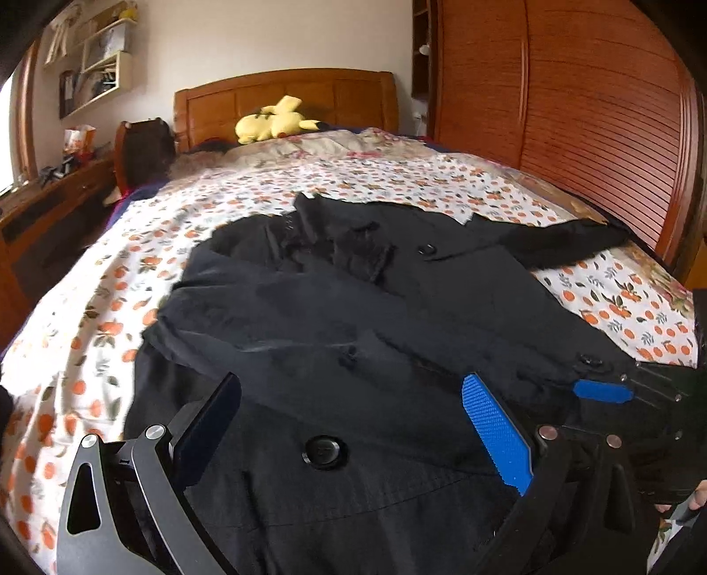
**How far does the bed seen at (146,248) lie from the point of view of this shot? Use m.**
0.397

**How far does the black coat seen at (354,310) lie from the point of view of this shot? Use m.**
0.265

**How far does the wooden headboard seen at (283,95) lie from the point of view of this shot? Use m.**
1.337

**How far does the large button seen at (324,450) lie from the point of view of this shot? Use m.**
0.156

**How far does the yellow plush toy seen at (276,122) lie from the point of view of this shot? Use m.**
1.275

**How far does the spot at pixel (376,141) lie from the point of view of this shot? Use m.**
1.322

